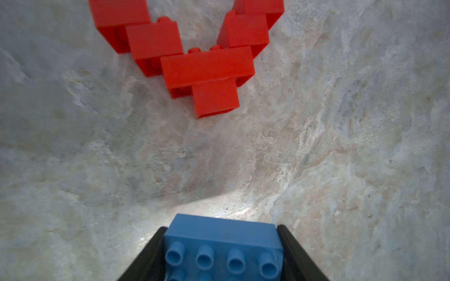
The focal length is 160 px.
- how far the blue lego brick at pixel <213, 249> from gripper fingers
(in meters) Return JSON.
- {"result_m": 0.012}
